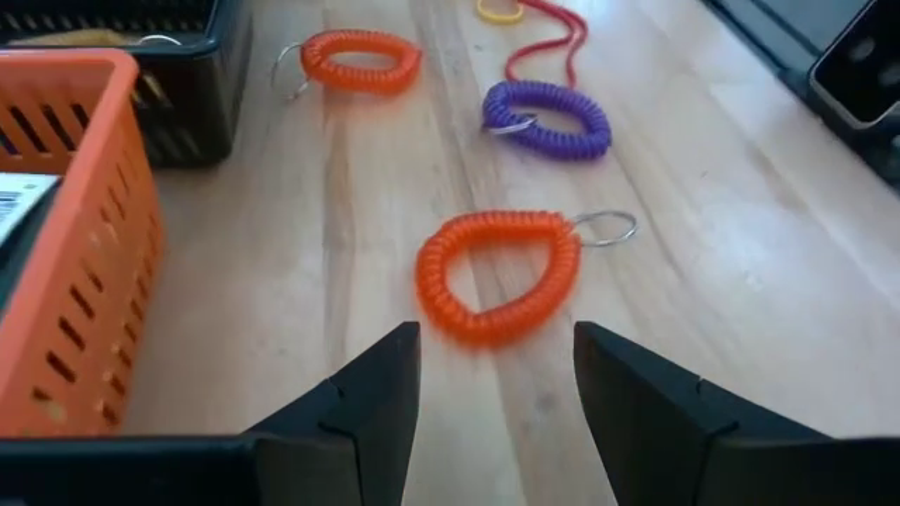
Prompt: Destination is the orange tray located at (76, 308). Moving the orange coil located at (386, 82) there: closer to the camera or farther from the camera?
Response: closer

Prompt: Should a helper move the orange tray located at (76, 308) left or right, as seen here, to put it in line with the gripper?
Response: right

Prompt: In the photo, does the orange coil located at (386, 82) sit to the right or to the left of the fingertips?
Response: left

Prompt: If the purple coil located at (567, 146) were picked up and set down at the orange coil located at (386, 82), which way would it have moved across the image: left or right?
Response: left

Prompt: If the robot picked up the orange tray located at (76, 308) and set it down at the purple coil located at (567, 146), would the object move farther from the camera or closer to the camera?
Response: farther

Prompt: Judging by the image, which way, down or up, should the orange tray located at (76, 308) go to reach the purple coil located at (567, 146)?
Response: up

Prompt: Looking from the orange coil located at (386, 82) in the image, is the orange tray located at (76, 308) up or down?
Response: down

